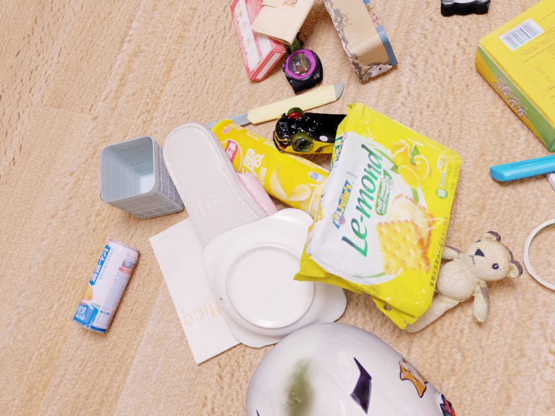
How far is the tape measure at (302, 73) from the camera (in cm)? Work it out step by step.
Endpoints: (296, 50), (312, 87)
Physical size ~ 6.0 cm
Size in the image = sqrt((312 - 296)**2 + (87 - 50)**2) = 40 px
Focal length ~ 530 px
Distance = focal length * physical size / size in the image = 530 * 6.0 / 40 = 79.5 cm
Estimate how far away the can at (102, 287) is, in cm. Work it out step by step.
Endpoints: (124, 244), (87, 329)
Physical size ~ 13.9 cm
Size in the image = sqrt((124 - 87)**2 + (329 - 244)**2) = 93 px
Distance = focal length * physical size / size in the image = 530 * 13.9 / 93 = 79.2 cm
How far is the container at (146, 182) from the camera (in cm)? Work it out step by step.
Endpoints: (100, 196), (179, 196)
Physical size ~ 11.9 cm
Size in the image = 179 - 100 = 79 px
Distance = focal length * physical size / size in the image = 530 * 11.9 / 79 = 79.8 cm
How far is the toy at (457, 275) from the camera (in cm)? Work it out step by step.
Endpoints: (494, 231), (413, 332)
Physical size ~ 15.3 cm
Size in the image = sqrt((494 - 413)**2 + (332 - 231)**2) = 129 px
Distance = focal length * physical size / size in the image = 530 * 15.3 / 129 = 62.9 cm
